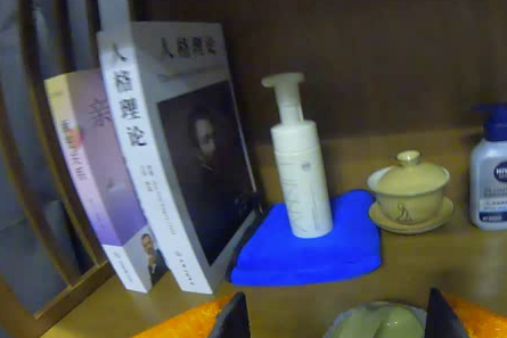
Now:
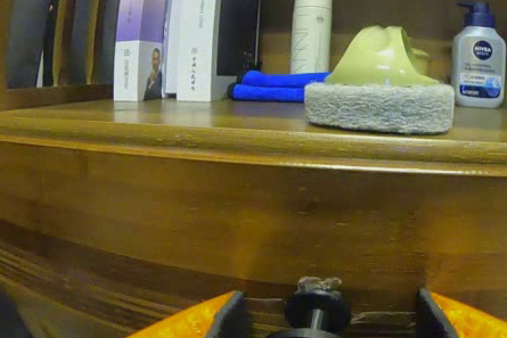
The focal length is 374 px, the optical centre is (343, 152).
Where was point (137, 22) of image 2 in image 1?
[109, 226]
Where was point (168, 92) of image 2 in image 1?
[172, 276]
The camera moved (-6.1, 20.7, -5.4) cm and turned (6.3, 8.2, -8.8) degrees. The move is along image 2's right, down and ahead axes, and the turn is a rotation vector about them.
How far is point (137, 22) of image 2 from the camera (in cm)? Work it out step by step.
Match in image 1: (109, 226)
Lens distortion: too large to triangulate
Depth by eye ~ 28.9 cm
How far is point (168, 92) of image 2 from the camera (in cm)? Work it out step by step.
Match in image 1: (172, 276)
Lens distortion: too large to triangulate
Depth by eye ~ 34.6 cm
